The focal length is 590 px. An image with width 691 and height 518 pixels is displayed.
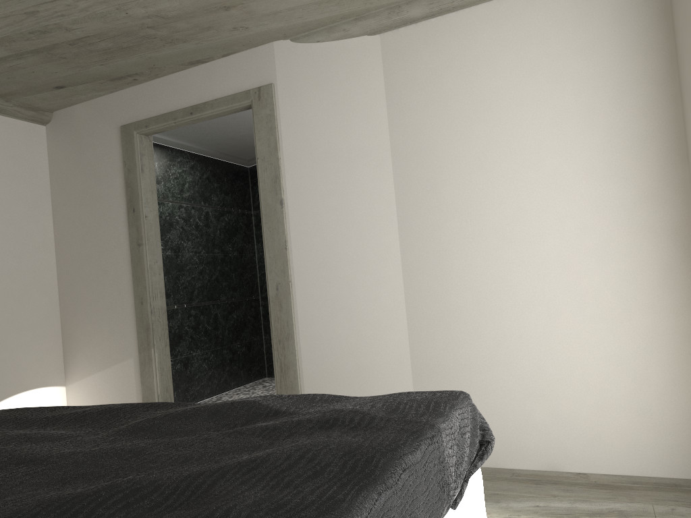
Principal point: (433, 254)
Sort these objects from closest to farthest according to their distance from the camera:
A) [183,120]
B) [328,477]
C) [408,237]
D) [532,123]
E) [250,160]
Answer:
[328,477] < [532,123] < [408,237] < [183,120] < [250,160]

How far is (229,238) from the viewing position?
7.27 meters

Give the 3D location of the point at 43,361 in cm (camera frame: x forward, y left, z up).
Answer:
(469, 311, -85)

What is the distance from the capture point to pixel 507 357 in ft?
11.1

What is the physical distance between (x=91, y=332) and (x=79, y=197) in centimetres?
109

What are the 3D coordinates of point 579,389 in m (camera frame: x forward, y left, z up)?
(3.21, -0.80, -0.74)

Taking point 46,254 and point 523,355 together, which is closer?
point 523,355

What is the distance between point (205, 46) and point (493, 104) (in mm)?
1972

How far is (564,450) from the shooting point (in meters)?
3.25

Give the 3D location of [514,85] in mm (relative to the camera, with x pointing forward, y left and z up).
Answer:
(3348, -459, 958)

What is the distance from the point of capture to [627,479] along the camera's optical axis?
3045 mm

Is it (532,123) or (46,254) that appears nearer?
(532,123)

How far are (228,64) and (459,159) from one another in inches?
72.4

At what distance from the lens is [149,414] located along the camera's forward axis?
1.96 metres

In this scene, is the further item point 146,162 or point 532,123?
point 146,162

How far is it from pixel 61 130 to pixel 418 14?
129 inches

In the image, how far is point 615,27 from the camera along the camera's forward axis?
10.2ft

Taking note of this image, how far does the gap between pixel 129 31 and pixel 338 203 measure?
161cm

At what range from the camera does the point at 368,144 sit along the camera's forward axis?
12.2 feet

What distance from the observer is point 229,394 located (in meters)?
6.76

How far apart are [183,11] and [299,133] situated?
3.12 ft

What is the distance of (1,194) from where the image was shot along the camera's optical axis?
449 centimetres

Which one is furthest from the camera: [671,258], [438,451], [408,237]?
[408,237]
